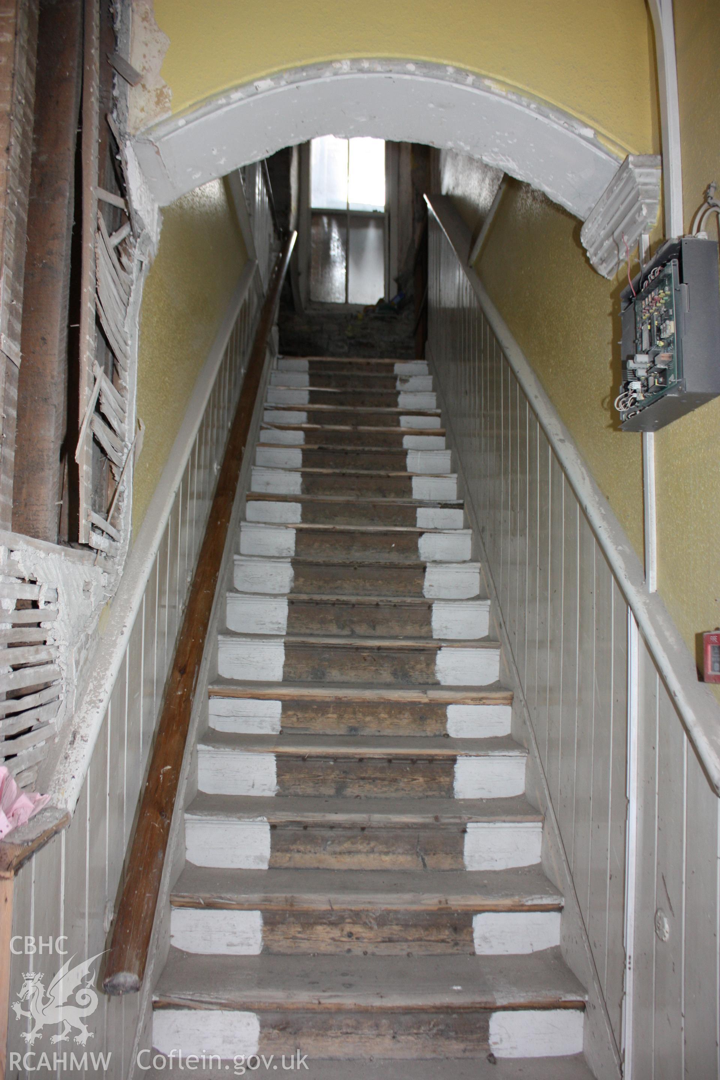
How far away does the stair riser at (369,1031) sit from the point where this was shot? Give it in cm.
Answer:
215.1
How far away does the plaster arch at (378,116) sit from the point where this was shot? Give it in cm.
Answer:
192.2
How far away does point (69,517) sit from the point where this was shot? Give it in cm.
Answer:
178.6
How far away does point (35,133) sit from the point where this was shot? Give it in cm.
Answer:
173.2
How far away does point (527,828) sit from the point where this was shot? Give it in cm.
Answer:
253.0
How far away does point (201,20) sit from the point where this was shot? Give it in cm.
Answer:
182.5
